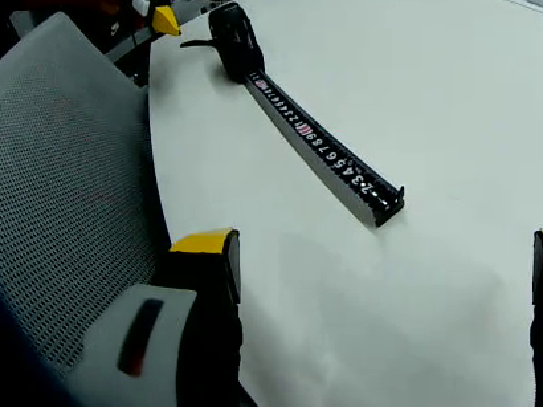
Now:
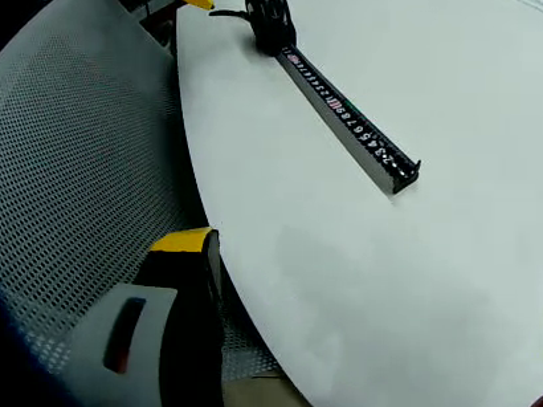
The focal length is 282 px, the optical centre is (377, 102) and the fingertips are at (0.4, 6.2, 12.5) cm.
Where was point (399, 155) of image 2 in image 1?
[379, 182]
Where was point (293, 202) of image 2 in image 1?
[265, 241]
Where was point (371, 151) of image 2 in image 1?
[347, 180]
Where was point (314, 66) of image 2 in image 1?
[282, 90]
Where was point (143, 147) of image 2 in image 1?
[116, 188]
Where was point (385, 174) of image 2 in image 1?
[365, 205]
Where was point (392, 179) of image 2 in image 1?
[373, 211]
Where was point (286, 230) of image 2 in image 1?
[265, 267]
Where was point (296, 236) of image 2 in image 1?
[275, 274]
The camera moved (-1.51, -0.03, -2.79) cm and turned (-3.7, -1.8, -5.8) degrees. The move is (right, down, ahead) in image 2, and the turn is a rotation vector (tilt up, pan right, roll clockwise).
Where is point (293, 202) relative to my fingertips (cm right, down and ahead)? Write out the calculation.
Match in image 1: (265, 241)
Lens distortion: too large to triangulate
Depth by eye ≈ 19.6 cm
Right of the camera ≈ -6.3 cm
Down from the camera ≈ 7.4 cm
Offset = (right, down, depth) − fingertips = (-6.3, 7.4, 19.6) − (0.4, 6.2, 12.5) = (-6.7, 1.2, 7.1) cm
If I closed now, would that point be between the fingertips? no
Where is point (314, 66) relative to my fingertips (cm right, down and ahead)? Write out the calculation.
Match in image 1: (282, 90)
Lens distortion: too large to triangulate
Depth by eye ≈ 30.1 cm
Right of the camera = (x − centre x) × depth / focal length = (314 − 377) × 30.1 / 282 = -6.7 cm
Down from the camera = (y − centre y) × depth / focal length = (66 − 102) × 30.1 / 282 = -3.8 cm
Offset = (right, down, depth) − fingertips = (-6.7, -3.8, 30.1) − (0.4, 6.2, 12.5) = (-7.1, -10.0, 17.6) cm
If I closed now, would that point be between the fingertips? no
